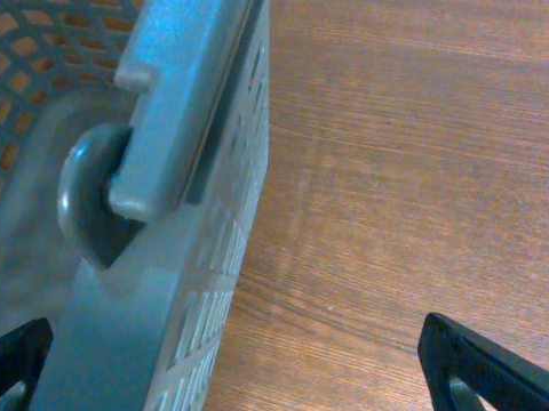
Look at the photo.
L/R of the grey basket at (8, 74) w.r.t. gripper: left
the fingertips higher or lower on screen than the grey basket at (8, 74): lower
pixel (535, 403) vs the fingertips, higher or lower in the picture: lower
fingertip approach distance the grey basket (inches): 10.5
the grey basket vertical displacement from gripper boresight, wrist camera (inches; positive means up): 1.4
